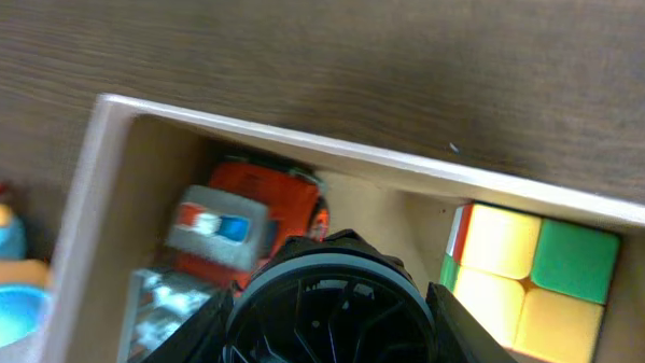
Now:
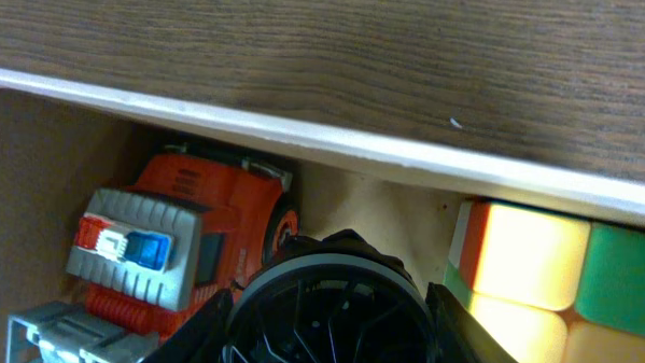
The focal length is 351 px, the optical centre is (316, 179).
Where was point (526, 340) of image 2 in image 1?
[496, 300]
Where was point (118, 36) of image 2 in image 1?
[183, 68]
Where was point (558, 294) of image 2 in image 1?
[519, 268]
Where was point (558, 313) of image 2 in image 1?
[518, 281]
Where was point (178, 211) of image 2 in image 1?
[252, 202]
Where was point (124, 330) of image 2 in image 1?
[212, 284]
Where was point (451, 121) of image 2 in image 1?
[450, 145]
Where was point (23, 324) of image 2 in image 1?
[142, 277]
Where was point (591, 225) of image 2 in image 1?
[542, 220]
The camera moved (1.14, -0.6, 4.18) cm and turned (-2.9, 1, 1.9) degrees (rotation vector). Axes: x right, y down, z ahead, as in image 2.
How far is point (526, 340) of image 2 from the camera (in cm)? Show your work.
In image 1: (496, 300)
Lens distortion: small
Without the rotation = (496, 300) rotated by (2.9, -1, -1.9) degrees = (489, 274)
Shift in y = 274 - 340 = -66 px
Pixels from centre = 274 - 179 = 95 px
Depth = (focal length · move down - pixels from centre · move ahead) / shift = (351 · (-0.6) - 95 · 4.18) / (-66) = (-210.6 - 397.1) / (-66) = -607.7 / (-66) = 9.2 cm
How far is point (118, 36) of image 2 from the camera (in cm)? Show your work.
In image 1: (183, 68)
Lens distortion: small
Without the rotation = (183, 68) rotated by (2.9, -1, -1.9) degrees = (170, 52)
Shift in x = 170 - 118 = 52 px
Pixels from centre = 170 - 316 = -146 px
Depth = (focal length · move right - pixels from centre · move ahead) / shift = (351 · 1.14 - (-146) · 4.18) / 52 = (400.14 - (-610.28)) / 52 = 1010.42 / 52 = 19.4 cm
